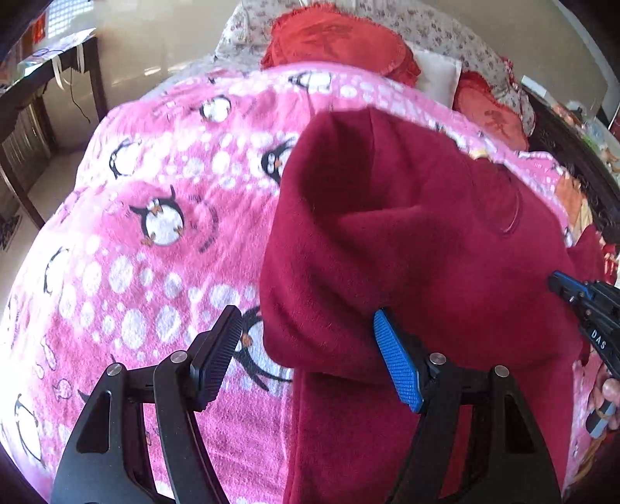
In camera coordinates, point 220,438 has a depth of 3.9 in.
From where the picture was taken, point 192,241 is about 5.9 in away.
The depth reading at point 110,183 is 7.3 in.
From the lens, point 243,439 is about 4.0 in away.
